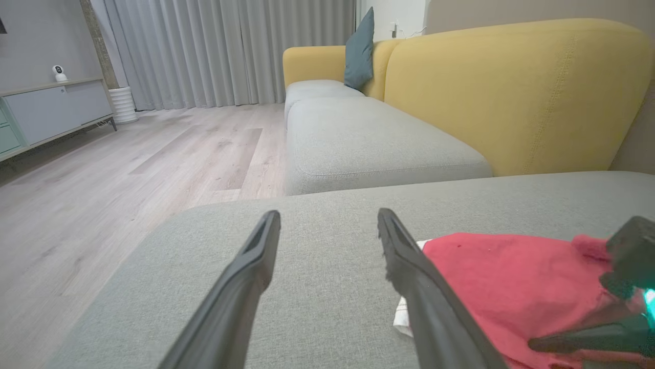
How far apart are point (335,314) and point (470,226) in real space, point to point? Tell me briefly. Approximately 0.224m.
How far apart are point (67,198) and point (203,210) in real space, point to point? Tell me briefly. Approximately 1.403m.
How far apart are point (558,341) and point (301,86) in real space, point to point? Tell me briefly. Approximately 2.205m.
